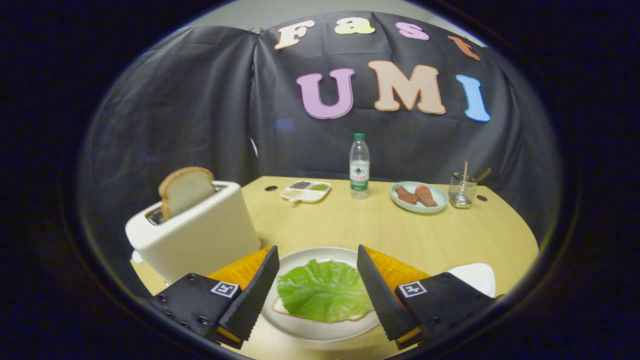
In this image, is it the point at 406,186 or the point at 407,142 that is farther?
the point at 407,142

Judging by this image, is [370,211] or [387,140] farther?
[387,140]

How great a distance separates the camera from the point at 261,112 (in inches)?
34.24

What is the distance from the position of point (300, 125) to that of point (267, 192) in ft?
1.654

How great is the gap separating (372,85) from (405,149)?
42.6cm

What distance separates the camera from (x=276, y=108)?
87.8 centimetres

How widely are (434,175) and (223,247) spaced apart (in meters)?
0.932

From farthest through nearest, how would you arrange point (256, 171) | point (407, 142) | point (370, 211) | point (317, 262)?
point (256, 171) → point (407, 142) → point (370, 211) → point (317, 262)

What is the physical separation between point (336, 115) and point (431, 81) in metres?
0.592

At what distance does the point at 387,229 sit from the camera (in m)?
0.382

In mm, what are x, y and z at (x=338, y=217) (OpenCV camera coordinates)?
(39, 100, 455)

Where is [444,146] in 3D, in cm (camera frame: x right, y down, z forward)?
(62.0, -23.7, 66.0)

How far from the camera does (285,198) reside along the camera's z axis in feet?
1.878

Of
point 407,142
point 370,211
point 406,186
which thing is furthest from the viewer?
point 407,142

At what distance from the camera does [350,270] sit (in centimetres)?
24.6

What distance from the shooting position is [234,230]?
0.749 feet

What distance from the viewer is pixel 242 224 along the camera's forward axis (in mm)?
249

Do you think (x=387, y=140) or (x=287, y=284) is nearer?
(x=287, y=284)

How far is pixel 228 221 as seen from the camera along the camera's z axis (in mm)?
215

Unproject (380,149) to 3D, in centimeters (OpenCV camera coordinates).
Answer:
(29.1, -22.1, 79.3)

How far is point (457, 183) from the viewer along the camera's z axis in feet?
1.443

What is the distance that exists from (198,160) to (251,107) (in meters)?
0.509

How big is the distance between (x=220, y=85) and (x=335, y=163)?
35.71 inches
